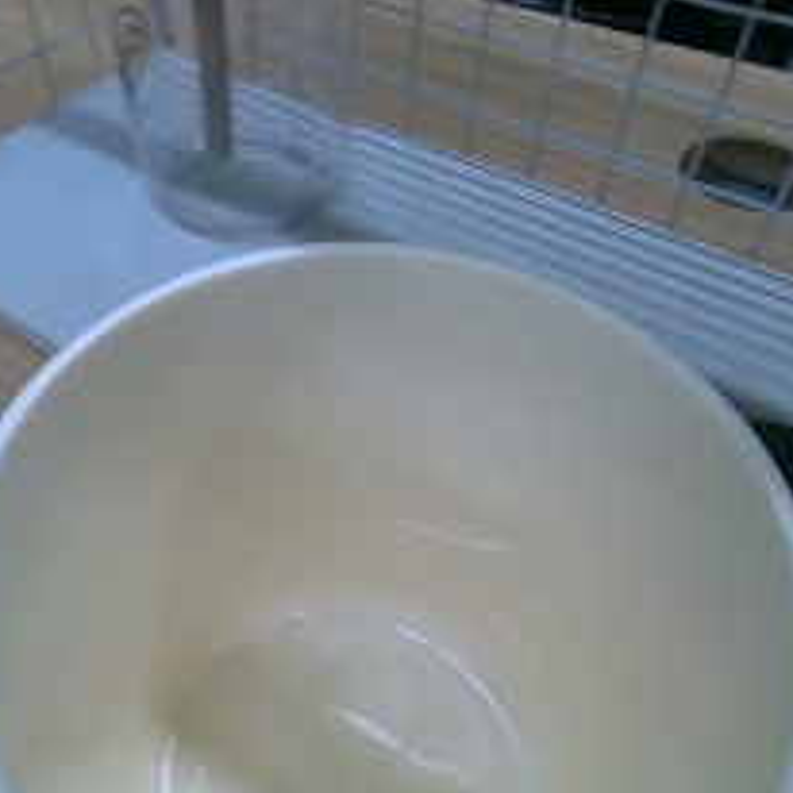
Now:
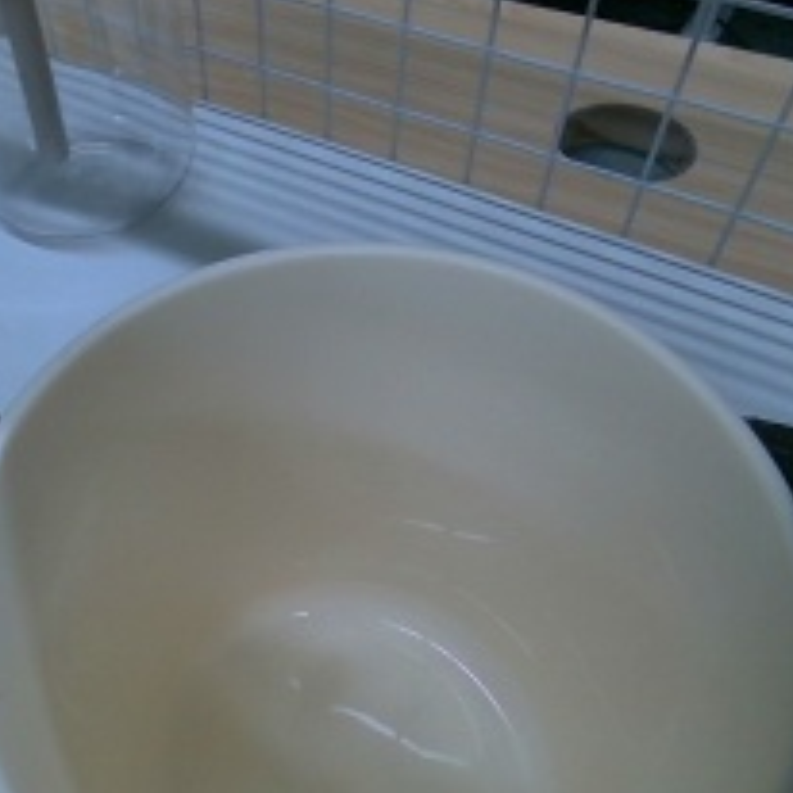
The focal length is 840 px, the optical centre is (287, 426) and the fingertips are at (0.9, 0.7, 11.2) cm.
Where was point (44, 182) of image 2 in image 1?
[207, 181]
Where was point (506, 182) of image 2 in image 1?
[638, 204]
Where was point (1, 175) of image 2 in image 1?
[169, 172]
